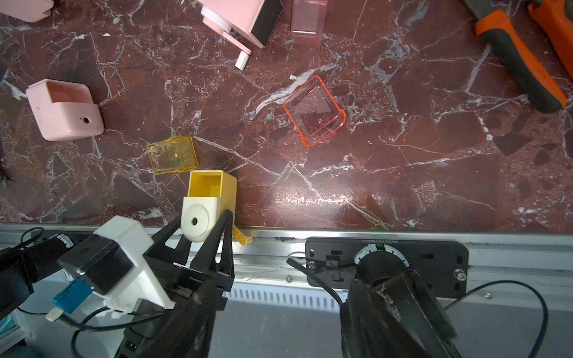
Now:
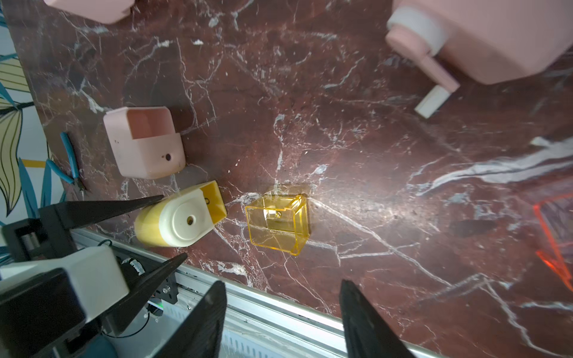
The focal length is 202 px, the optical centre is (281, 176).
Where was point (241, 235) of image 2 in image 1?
[154, 181]
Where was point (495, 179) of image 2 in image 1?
[281, 101]
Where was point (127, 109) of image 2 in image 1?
[47, 80]
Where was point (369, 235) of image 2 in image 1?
[233, 154]
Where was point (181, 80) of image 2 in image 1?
[96, 63]
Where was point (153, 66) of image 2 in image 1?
[72, 54]
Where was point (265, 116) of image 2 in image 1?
[158, 83]
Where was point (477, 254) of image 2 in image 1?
[285, 149]
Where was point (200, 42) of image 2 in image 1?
[108, 34]
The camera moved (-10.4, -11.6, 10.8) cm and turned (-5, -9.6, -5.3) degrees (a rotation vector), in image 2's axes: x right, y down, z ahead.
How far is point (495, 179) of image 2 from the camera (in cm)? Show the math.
Same point in image 1: (281, 101)
Lens distortion: small
Without the rotation = (281, 101) rotated by (5, 9.6, 5.3) degrees = (324, 81)
Shift in x = 324 − 495 = -171 px
Pixels from centre = 324 − 281 = 43 px
Depth = (focal length × move right − pixels from centre × move ahead) ÷ shift = (202 × (-10.4) − 43 × 10.8) ÷ (-171) = (-2100.8 − 464.4) ÷ (-171) = -2565.2 ÷ (-171) = 15.0 cm
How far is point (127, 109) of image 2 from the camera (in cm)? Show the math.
Same point in image 1: (47, 80)
Lens distortion: small, but non-square pixels can throw off triangulation
Estimated depth ≈ 21.9 cm
